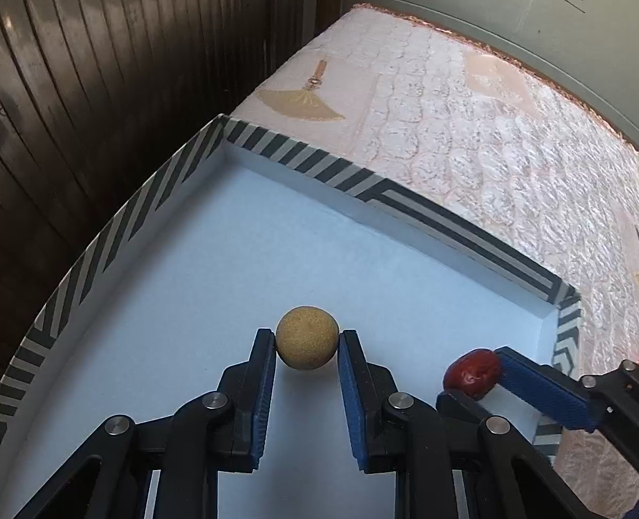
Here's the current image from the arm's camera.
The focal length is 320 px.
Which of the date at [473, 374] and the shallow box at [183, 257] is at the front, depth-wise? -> Should be the date.
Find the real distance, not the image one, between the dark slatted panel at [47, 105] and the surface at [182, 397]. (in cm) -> ~22.8 centimetres
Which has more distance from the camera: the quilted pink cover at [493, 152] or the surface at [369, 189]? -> The more distant is the quilted pink cover at [493, 152].
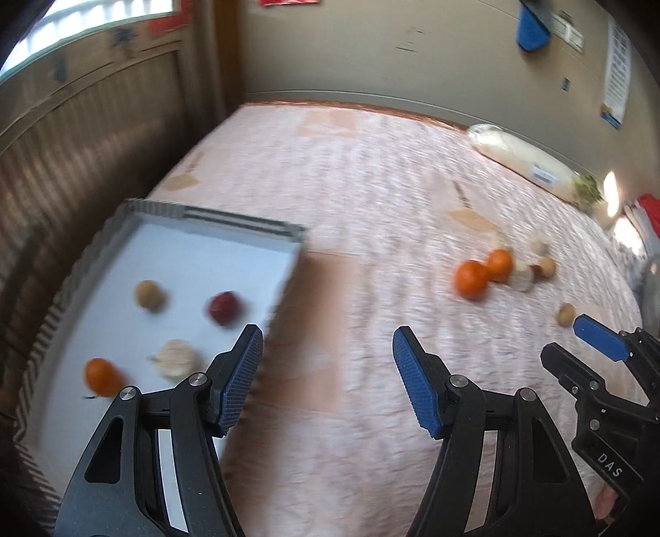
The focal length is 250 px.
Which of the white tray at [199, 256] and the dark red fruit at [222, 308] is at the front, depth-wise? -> Should be the dark red fruit.
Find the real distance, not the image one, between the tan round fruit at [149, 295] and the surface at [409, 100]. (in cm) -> ~77.2 centimetres
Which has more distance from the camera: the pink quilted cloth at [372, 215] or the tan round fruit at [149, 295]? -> The more distant is the pink quilted cloth.
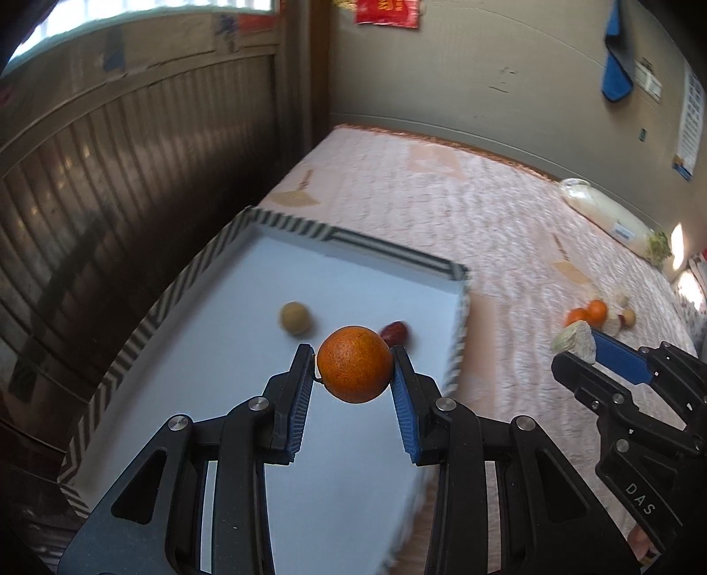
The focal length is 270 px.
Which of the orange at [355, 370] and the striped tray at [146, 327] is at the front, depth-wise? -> Should be the orange.
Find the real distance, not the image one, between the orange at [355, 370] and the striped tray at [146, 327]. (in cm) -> ~17.9 centimetres
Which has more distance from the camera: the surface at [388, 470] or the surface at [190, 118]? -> The more distant is the surface at [190, 118].
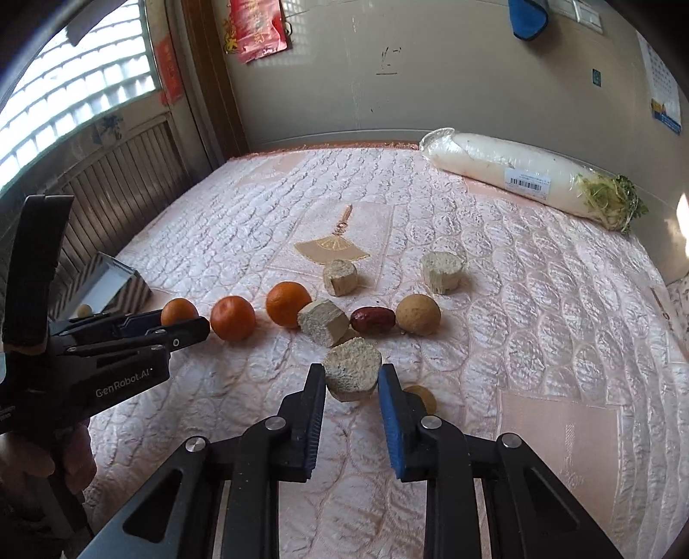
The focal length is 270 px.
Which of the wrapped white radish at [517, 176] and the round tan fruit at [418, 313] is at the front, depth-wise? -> Should be the round tan fruit.
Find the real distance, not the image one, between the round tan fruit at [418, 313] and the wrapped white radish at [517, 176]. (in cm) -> ~25.0 centimetres
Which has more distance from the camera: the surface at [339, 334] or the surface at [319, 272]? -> The more distant is the surface at [319, 272].
